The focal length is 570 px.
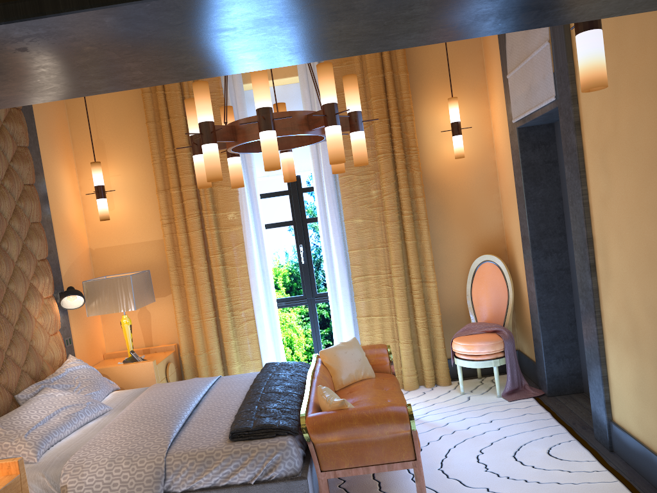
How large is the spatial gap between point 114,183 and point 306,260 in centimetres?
196

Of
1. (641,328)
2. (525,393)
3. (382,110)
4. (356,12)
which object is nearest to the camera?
(356,12)

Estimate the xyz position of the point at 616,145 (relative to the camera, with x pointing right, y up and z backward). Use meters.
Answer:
(1.51, 0.59, -2.98)

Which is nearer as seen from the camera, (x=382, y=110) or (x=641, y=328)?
(x=641, y=328)

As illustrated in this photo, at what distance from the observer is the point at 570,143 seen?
11.4 feet

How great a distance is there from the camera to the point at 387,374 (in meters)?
4.49

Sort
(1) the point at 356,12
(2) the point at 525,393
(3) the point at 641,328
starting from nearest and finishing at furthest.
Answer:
(1) the point at 356,12 → (3) the point at 641,328 → (2) the point at 525,393

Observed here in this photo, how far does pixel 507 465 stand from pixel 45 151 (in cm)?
434

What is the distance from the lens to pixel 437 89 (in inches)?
206

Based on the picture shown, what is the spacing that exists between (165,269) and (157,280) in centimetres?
13

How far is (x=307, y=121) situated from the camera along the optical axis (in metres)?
3.18

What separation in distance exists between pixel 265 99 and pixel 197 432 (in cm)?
190

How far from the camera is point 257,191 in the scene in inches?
207

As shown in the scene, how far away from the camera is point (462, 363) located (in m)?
4.80

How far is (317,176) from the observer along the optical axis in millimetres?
5211

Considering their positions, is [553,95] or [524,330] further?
[524,330]

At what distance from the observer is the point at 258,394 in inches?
143

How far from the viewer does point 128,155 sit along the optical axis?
17.5 ft

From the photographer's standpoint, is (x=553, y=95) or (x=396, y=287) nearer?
(x=553, y=95)

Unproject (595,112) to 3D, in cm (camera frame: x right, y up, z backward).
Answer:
(149, 81, -318)

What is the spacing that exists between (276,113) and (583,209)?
75.1 inches

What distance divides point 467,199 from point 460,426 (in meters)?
2.11

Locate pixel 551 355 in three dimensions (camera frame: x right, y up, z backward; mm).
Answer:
(1785, -780, -4554)
